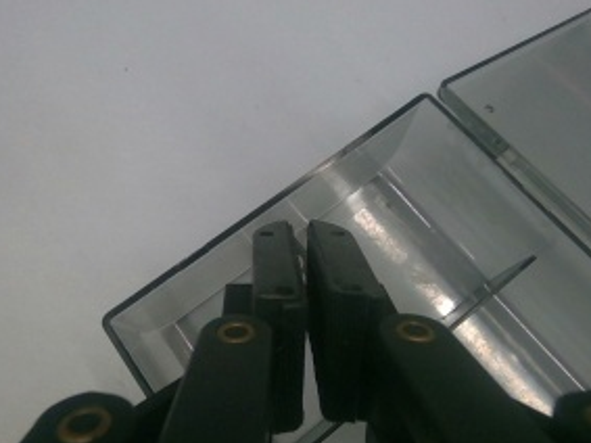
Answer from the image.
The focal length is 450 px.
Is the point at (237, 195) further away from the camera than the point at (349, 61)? No
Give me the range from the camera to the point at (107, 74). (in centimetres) 20.2cm
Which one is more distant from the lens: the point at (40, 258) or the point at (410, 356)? The point at (40, 258)
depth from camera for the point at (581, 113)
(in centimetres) 20.7cm
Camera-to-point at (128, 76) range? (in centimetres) 20.2cm
